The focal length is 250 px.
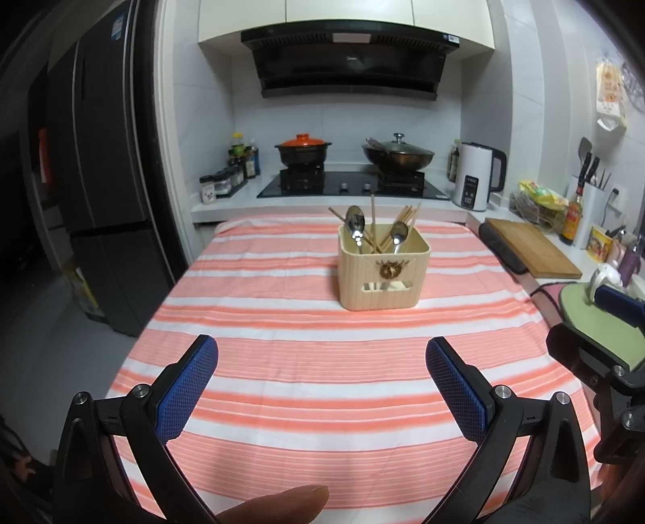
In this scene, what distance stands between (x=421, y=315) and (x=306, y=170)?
0.819m

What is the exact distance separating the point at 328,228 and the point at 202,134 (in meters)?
0.693

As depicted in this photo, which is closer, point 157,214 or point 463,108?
point 157,214

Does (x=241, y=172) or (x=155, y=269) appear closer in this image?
(x=155, y=269)

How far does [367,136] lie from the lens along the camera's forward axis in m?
1.192

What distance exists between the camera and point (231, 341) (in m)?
0.409

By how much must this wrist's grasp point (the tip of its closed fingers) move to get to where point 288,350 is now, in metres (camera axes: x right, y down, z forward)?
(-0.052, 0.105, 0.264)

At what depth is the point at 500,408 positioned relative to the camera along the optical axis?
0.055m

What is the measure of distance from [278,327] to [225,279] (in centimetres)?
21.4

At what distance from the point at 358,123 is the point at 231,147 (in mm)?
674

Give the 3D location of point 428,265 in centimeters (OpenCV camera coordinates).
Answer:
(27.4, -0.2, 58.6)

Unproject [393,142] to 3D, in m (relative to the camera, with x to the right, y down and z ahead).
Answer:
(0.323, -0.541, 0.961)

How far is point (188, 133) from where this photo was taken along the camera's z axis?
0.760m

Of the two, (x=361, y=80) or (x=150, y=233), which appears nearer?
(x=150, y=233)

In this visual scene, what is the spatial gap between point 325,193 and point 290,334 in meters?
0.640

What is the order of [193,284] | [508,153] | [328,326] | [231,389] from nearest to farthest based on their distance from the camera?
1. [231,389]
2. [328,326]
3. [193,284]
4. [508,153]

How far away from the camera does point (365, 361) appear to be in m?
0.371

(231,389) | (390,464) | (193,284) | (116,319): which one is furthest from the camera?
(116,319)

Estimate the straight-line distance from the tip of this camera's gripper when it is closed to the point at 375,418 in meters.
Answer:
0.244

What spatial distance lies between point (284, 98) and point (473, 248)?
1.154 metres

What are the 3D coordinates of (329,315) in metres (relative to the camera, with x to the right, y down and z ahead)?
(0.018, 0.092, 0.463)

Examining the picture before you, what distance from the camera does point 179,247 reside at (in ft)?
2.822

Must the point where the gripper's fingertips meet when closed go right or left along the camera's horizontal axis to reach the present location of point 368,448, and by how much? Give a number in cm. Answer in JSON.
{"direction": "right", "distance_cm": 6.2}

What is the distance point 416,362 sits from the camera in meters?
0.359

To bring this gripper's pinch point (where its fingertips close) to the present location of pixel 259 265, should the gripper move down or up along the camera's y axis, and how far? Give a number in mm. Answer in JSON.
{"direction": "up", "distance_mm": 38}

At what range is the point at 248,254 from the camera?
0.664 m

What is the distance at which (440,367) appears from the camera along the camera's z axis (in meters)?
0.092
